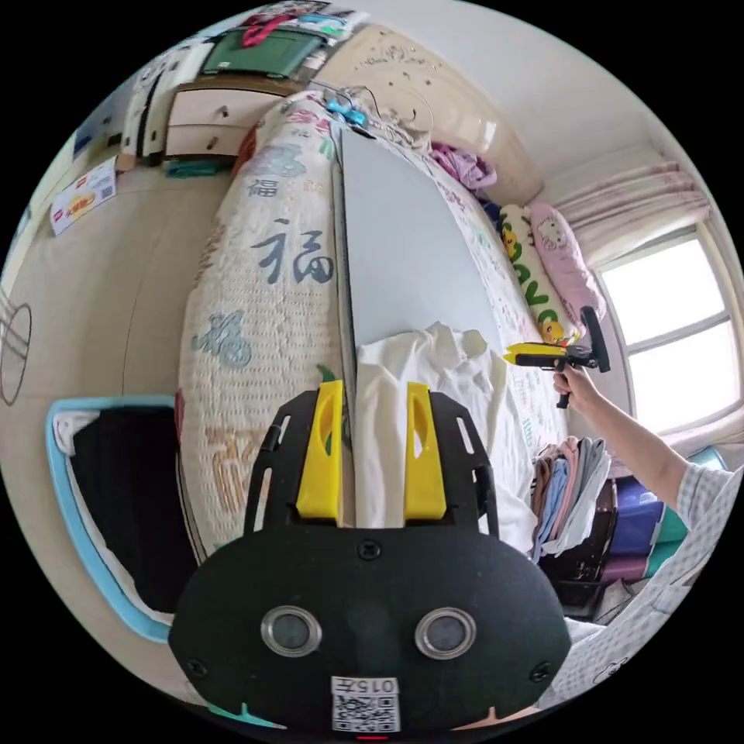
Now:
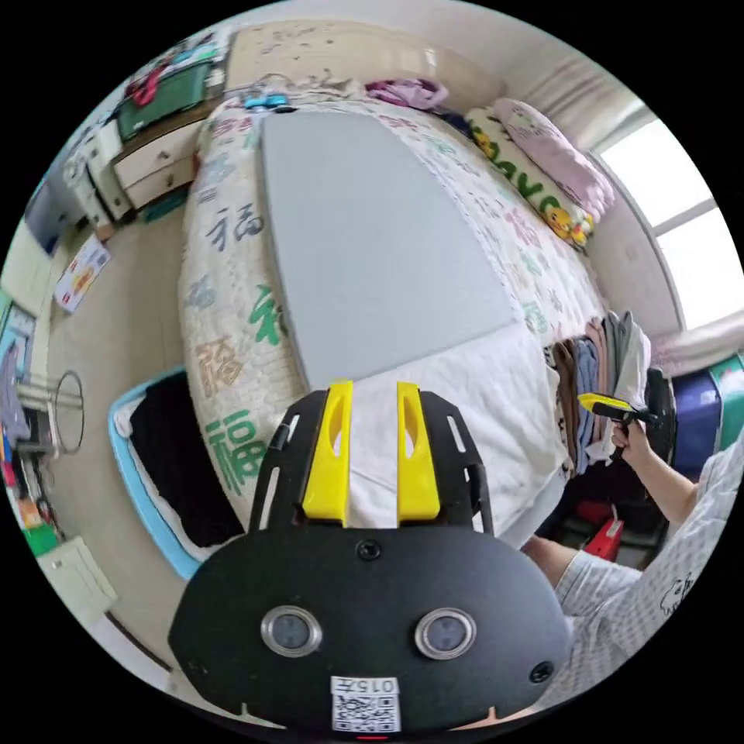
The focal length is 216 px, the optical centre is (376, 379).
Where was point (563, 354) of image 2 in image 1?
[543, 470]
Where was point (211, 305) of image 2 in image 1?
[245, 369]
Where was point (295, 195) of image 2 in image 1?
[376, 252]
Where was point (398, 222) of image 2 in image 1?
[459, 327]
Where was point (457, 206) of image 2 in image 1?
[494, 315]
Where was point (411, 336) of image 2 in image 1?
hidden
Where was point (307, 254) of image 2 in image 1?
[385, 346]
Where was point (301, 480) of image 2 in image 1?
on the gripper
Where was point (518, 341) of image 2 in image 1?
[519, 461]
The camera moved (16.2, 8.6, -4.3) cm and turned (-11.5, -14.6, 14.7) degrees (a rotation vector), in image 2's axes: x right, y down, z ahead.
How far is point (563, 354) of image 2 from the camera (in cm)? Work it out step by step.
Same point in image 1: (543, 470)
Lens distortion: too large to triangulate
Depth by eye ≈ 39.6 cm
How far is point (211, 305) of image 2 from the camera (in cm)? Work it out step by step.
Same point in image 1: (245, 369)
Lens distortion: too large to triangulate
Depth by eye ≈ 25.5 cm
